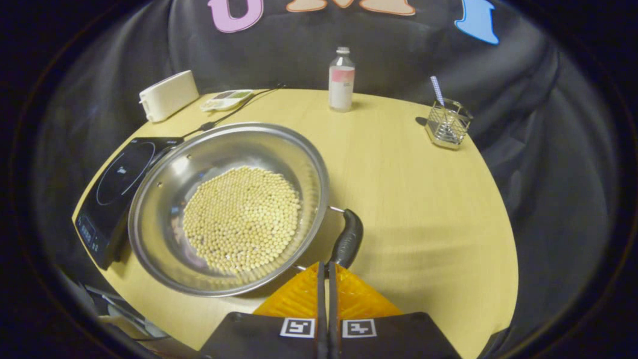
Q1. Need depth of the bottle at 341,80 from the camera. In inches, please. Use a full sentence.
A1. From the lens, the bottle at 341,80 is about 15.7 in away.

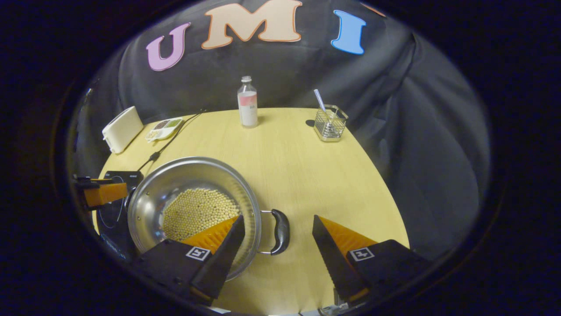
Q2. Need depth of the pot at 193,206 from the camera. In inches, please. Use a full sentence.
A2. From the lens, the pot at 193,206 is about 9.3 in away.

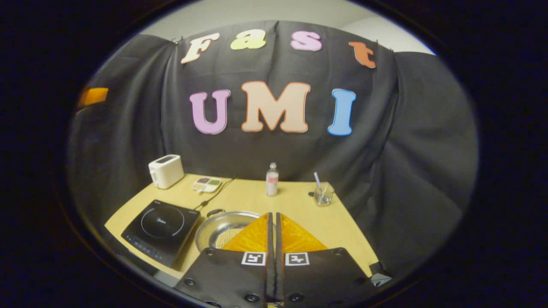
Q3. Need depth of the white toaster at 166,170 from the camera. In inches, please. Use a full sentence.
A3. From the lens, the white toaster at 166,170 is about 23.2 in away.

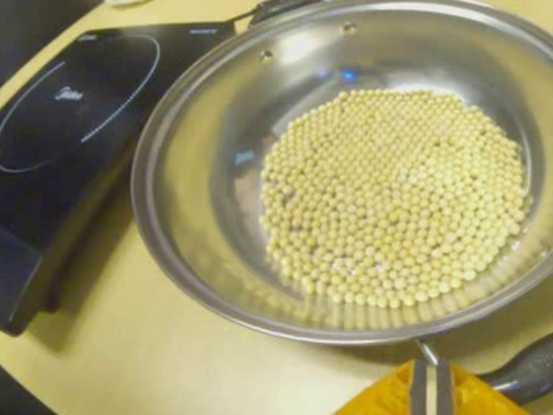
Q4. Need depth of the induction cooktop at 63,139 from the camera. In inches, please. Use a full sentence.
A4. From the lens, the induction cooktop at 63,139 is about 13.4 in away.

